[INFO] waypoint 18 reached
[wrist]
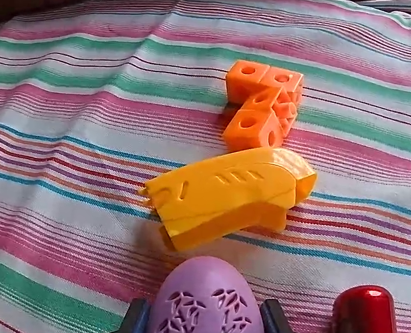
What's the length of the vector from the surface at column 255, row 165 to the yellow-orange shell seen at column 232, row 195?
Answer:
1.6 cm.
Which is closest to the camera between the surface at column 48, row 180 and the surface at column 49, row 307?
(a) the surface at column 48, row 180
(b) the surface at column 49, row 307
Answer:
b
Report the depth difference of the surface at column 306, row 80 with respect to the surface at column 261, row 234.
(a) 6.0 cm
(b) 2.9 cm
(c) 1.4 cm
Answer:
a
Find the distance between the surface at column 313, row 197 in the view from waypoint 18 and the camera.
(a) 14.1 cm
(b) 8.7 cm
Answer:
a
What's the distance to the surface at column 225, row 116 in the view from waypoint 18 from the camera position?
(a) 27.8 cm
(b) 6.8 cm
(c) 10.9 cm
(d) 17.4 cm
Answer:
d
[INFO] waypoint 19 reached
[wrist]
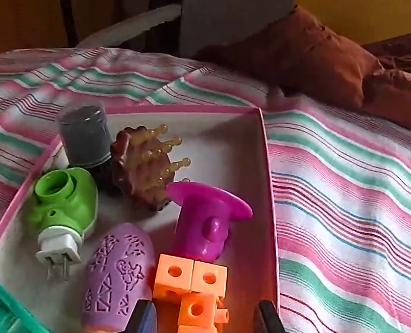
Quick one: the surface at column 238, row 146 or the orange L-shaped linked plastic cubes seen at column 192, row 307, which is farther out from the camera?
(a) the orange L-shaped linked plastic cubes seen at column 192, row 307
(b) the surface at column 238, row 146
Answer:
b
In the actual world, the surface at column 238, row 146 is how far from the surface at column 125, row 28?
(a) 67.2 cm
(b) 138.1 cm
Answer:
a
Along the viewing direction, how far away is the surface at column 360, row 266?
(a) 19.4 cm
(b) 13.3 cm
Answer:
a
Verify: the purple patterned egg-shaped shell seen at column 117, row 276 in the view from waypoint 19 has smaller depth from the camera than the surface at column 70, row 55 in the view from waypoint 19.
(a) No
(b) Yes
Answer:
b
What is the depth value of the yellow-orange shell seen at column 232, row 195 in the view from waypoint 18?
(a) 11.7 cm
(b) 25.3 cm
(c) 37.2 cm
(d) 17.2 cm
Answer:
a
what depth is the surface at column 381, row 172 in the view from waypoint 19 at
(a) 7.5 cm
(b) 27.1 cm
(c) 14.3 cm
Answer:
b
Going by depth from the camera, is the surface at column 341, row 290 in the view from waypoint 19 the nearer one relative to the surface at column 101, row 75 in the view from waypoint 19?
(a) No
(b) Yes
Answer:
b
